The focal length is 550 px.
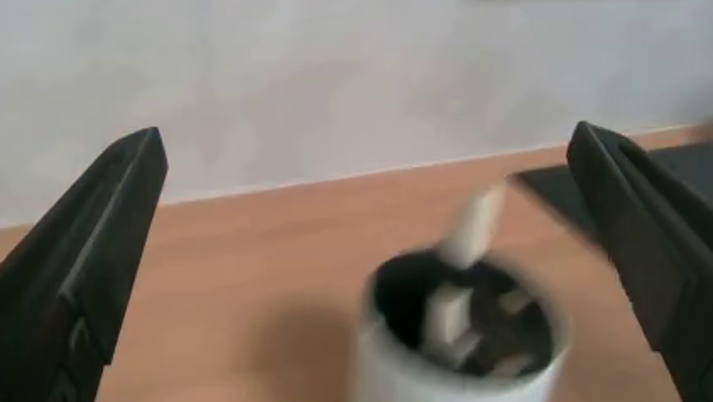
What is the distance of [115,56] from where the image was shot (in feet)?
2.152

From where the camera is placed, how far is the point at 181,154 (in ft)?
2.485

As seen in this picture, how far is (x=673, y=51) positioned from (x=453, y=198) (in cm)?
50.6

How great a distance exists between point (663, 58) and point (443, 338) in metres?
0.859

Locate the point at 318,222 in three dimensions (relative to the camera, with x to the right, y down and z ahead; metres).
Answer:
(-0.054, 0.028, 0.775)

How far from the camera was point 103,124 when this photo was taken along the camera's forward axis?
2.294 feet

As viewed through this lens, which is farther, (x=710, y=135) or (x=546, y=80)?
(x=710, y=135)

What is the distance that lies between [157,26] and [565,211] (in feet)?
2.125

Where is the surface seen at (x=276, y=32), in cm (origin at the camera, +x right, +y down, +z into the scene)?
(-10.6, -22.4, 70.9)

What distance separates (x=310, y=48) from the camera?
2.415 ft

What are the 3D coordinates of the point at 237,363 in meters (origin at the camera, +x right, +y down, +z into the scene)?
(-0.118, 0.161, 0.548)

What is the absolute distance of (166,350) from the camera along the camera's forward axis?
552 millimetres

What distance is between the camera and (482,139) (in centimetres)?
93.9

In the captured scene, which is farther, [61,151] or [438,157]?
[438,157]

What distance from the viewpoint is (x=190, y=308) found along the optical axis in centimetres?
60.5

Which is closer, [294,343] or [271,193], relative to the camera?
[294,343]

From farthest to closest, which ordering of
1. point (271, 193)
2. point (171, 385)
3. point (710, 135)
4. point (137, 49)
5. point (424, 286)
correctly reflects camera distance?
point (710, 135), point (271, 193), point (137, 49), point (171, 385), point (424, 286)

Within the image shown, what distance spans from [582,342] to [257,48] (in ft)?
1.747

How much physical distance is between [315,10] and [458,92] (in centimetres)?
27.6

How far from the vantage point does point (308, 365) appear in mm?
556

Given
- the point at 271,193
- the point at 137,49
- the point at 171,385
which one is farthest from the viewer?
the point at 271,193

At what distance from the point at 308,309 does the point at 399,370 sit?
0.991 ft

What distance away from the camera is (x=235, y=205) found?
79.0cm
